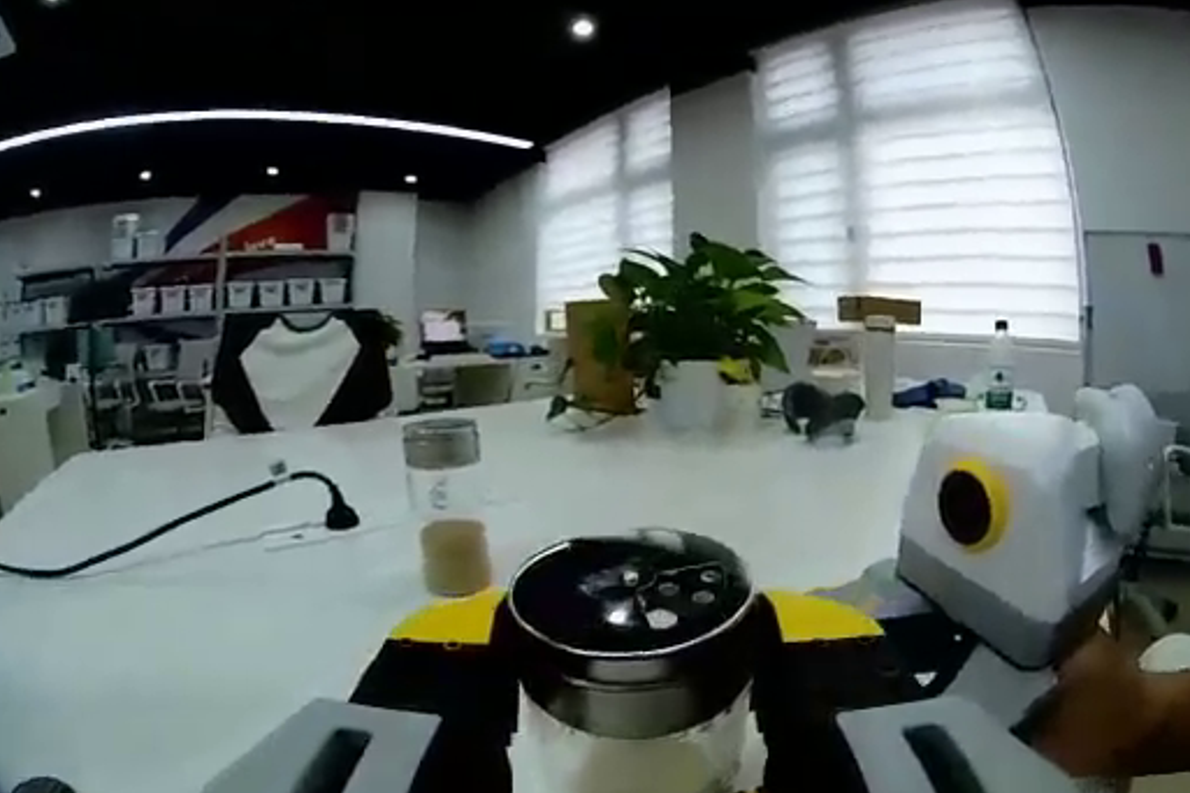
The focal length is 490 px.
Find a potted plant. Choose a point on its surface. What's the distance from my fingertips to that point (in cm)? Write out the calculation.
Where the fingertips would meet: pixel (630, 571), depth ≈ 12.4 cm
Potted plant: pixel (708, 307), depth ≈ 82.8 cm
Ahead = object depth − fingertip depth = 82.8 − 12.4 = 70.4 cm
Right of the fingertips ≈ 12.1 cm
Down from the fingertips ≈ -18.0 cm
Total distance = √(ahead² + right² + down²) = √(70.4² + 12.1² + (-18.0)²) = 73.7 cm
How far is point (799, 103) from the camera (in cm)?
231.2
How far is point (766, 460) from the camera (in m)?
0.683
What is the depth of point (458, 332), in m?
3.202
